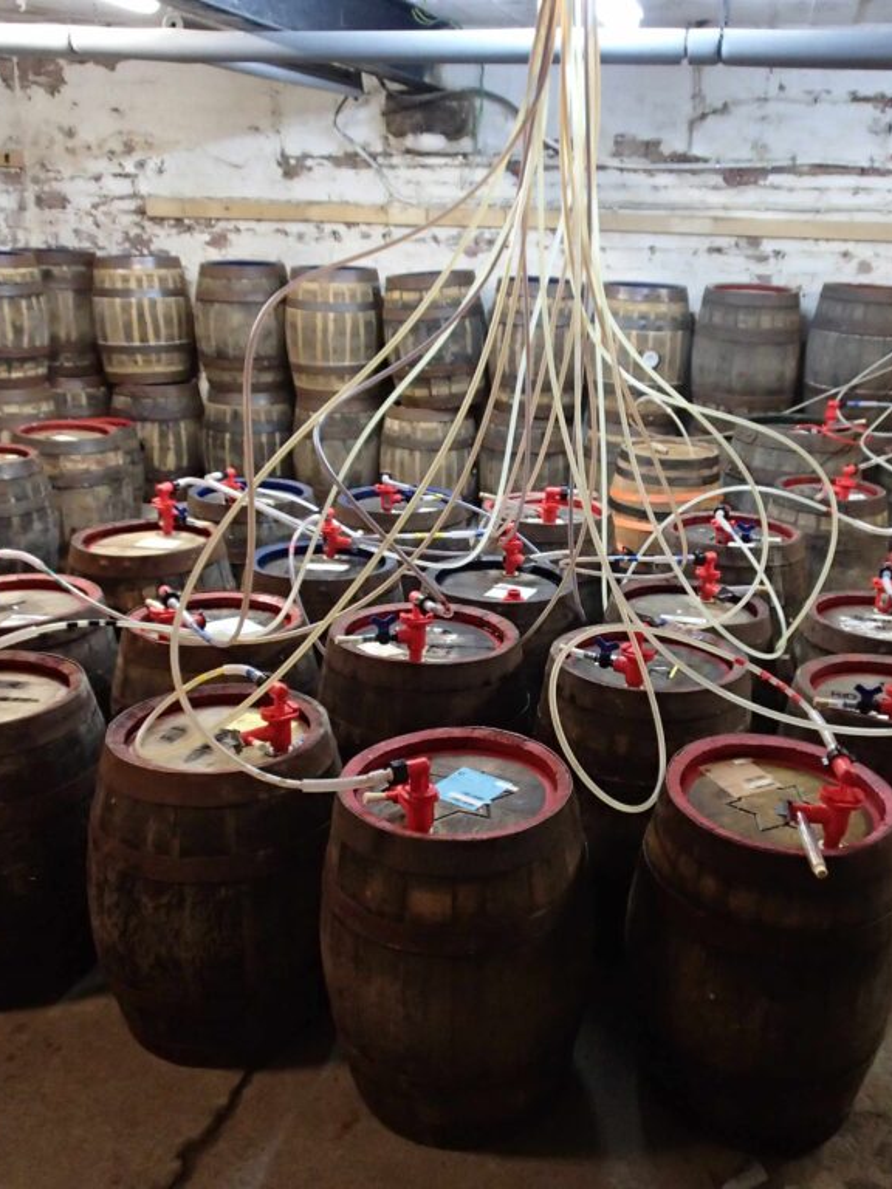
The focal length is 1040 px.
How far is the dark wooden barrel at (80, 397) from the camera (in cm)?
574.6
